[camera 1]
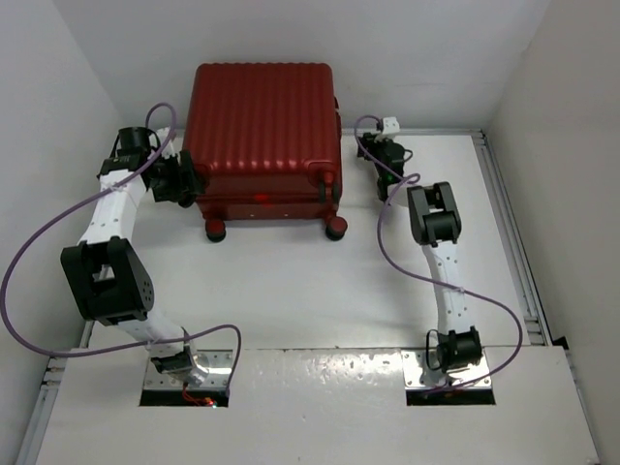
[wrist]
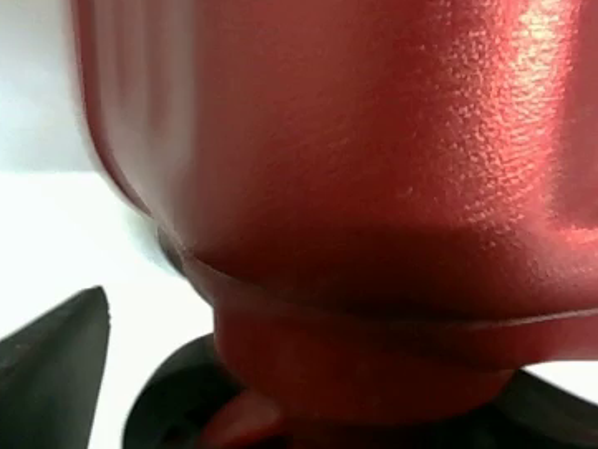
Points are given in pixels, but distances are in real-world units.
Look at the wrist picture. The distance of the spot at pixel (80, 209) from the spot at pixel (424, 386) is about 232 millimeters.
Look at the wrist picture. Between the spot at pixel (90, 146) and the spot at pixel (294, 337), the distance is 219 millimeters.
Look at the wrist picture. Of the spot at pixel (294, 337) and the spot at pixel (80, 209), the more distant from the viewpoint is the spot at pixel (80, 209).
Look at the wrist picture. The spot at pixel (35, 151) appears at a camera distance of 271 millimeters.
